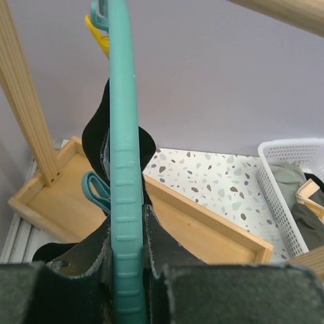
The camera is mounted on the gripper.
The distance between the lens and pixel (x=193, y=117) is 69 centimeters.
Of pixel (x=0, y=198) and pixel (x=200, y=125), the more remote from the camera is pixel (x=200, y=125).
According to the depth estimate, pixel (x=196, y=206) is 64 centimeters from the camera.
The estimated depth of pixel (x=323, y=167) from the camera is 80 centimeters.
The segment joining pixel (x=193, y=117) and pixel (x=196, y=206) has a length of 23 centimeters.
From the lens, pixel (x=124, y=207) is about 9 centimeters away.
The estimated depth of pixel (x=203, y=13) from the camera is 47 centimeters.
